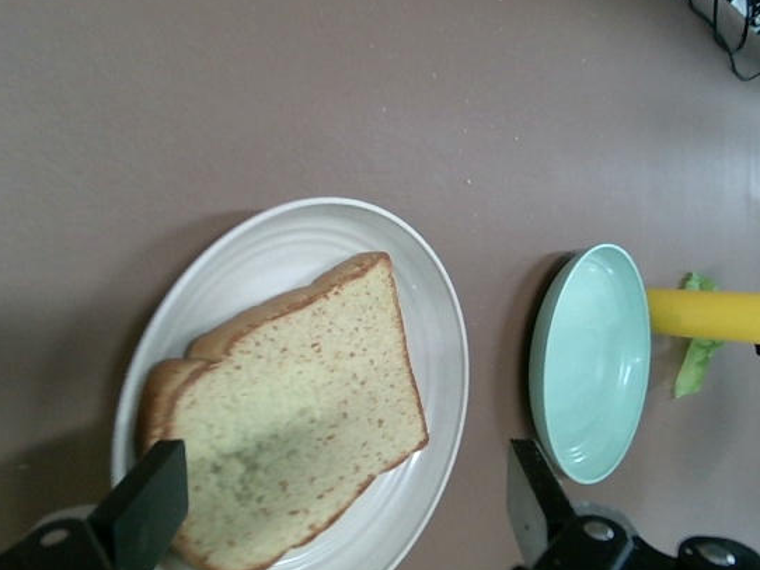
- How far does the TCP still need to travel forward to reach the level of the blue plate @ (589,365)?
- The approach-axis offset between the TCP and the blue plate @ (589,365) is 32.0 centimetres.
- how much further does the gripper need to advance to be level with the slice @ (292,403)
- The approach depth from the fingertips to the slice @ (292,403) is about 8.4 centimetres.
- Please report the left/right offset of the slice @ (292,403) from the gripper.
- To be in line with the slice @ (292,403), the fingertips should slide 3.2 centimetres left.
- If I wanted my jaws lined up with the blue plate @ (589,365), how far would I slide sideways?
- The side offset from the fingertips to the blue plate @ (589,365) works out to 19.6 centimetres right.
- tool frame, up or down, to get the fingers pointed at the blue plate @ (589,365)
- To aim directly at the blue plate @ (589,365), the end effector must shift, in its own frame, down.
